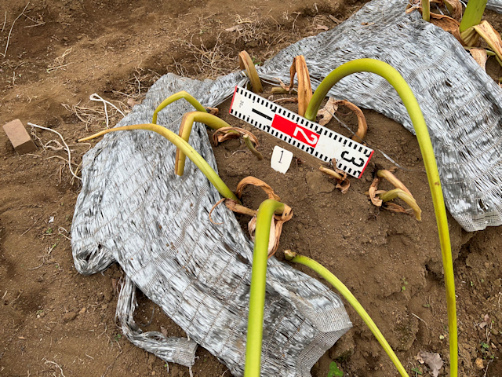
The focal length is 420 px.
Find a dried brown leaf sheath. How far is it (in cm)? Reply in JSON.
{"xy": [301, 83], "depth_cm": 88.5}
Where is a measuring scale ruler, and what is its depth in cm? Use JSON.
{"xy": [300, 132], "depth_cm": 85.3}
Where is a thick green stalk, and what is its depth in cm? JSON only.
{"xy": [183, 148], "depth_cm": 76.0}
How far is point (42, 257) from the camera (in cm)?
101.7
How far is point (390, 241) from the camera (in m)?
0.878
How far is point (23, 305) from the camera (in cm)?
94.5
